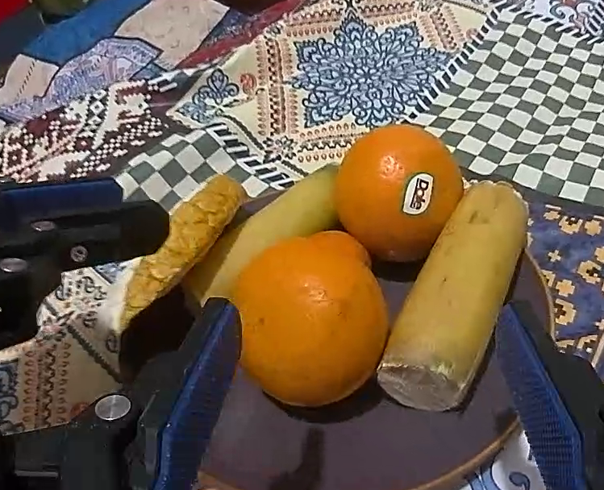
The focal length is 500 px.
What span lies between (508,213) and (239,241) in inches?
4.87

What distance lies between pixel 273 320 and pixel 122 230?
0.061 m

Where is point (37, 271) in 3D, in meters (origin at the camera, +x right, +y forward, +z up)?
(-0.066, 0.112, -0.008)

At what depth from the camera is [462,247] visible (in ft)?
0.644

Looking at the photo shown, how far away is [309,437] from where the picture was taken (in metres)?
0.188

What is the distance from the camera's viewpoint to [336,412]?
0.640 feet

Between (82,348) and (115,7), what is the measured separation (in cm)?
93.1

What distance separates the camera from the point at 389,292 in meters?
0.234

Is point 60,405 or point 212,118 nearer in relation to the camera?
point 60,405

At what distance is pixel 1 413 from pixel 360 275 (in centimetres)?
20.3

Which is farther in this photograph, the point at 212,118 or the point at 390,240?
the point at 212,118

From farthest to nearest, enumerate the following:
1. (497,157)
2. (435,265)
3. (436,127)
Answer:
(436,127)
(497,157)
(435,265)

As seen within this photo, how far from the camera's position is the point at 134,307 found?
0.616 ft

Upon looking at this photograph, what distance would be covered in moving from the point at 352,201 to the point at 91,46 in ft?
2.845

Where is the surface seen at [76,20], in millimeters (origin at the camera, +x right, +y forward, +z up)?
(-492, 902, 453)

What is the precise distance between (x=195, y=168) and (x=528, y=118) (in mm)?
226

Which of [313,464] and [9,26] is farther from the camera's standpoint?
[9,26]

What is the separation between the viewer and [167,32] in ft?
2.843

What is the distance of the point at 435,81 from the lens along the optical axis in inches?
13.89

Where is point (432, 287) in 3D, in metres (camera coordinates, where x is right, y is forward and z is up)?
(0.050, 0.187, -0.017)

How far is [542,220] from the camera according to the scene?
0.245 m

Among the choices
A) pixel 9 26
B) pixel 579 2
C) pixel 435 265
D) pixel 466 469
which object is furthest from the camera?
pixel 9 26

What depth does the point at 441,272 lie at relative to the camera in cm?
19.0
